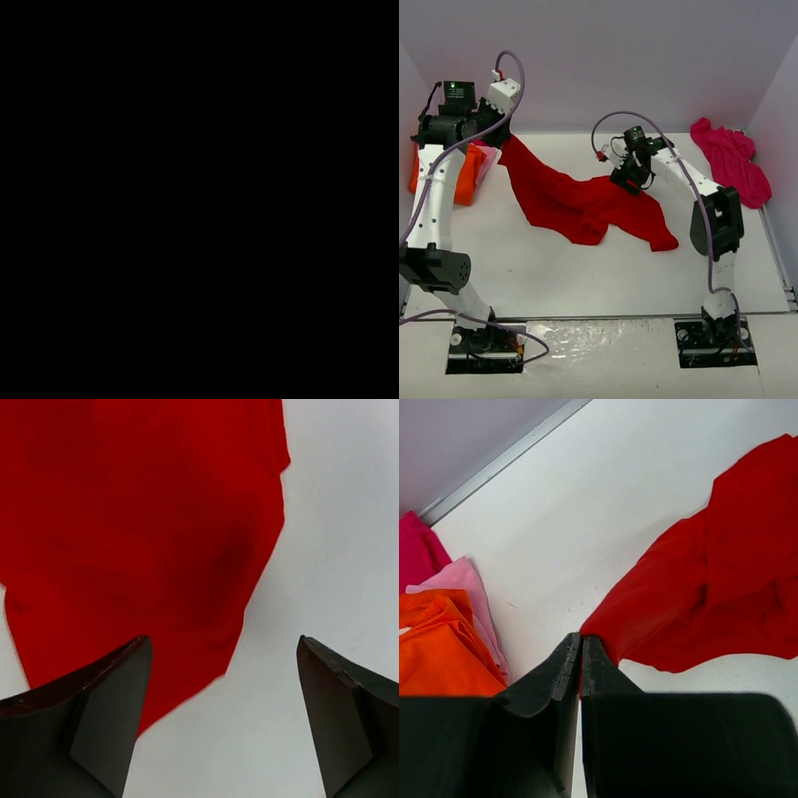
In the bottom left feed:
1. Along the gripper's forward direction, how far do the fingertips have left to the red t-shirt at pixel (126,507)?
8.6 cm
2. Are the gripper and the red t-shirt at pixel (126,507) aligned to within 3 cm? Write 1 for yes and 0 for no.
0
